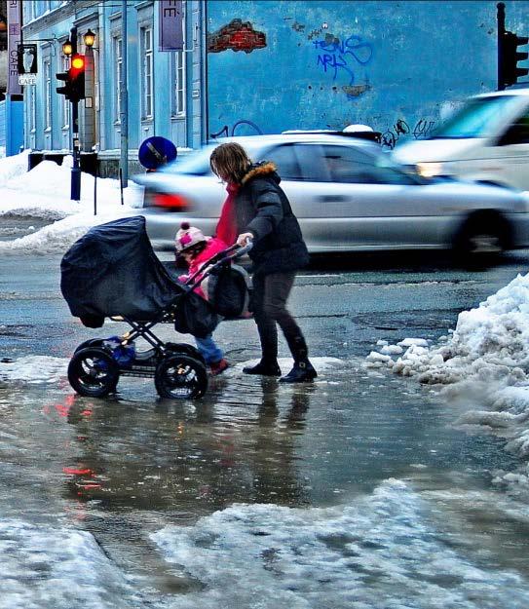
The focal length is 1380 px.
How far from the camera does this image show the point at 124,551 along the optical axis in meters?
4.95

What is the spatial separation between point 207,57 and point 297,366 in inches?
902

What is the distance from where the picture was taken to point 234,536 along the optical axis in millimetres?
5148

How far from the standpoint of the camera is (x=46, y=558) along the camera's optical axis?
4727 mm

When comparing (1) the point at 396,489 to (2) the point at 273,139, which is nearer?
(1) the point at 396,489

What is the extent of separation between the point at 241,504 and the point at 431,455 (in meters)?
1.35

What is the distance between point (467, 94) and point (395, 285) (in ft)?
58.9

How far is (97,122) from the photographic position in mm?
39719

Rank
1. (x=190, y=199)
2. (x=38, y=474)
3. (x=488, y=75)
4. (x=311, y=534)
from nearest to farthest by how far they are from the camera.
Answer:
1. (x=311, y=534)
2. (x=38, y=474)
3. (x=190, y=199)
4. (x=488, y=75)

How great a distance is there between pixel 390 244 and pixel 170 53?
18.6 meters

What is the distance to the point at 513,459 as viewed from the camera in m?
6.52

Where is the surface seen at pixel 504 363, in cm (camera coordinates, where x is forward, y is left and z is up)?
(844, -146, -36)

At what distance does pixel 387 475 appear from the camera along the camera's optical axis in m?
6.20

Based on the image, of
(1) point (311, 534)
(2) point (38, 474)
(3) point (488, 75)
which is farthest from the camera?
(3) point (488, 75)

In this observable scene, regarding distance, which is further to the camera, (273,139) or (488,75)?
(488,75)

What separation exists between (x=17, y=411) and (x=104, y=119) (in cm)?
3186

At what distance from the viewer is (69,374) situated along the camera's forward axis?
26.6 ft

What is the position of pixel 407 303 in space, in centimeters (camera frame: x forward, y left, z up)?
(1254, -130, 1)

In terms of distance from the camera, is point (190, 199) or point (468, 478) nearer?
point (468, 478)

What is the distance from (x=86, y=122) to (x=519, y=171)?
25128 millimetres

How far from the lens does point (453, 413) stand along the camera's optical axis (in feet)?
25.2

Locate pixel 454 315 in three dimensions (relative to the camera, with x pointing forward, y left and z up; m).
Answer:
(11.75, -1.61, -0.09)

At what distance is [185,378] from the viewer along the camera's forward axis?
8.08 meters
